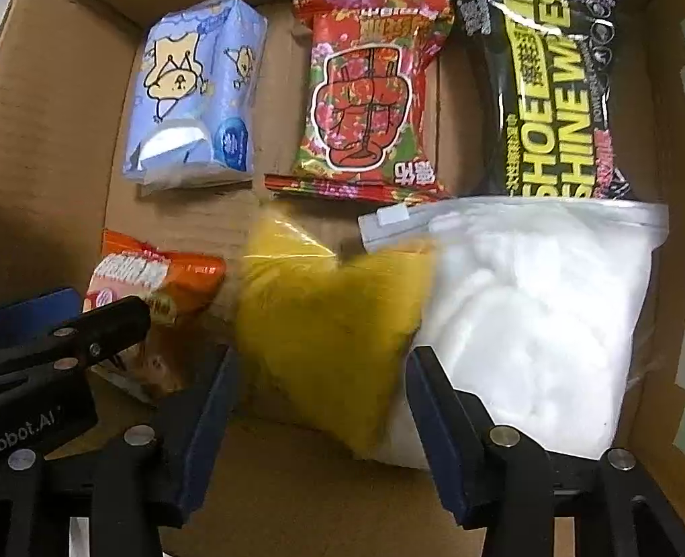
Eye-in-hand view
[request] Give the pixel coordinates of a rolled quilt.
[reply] This photo doesn't show any rolled quilt.
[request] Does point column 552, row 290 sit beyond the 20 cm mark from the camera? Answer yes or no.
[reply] no
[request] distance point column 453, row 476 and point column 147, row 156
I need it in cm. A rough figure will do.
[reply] Around 18 cm, point to point.
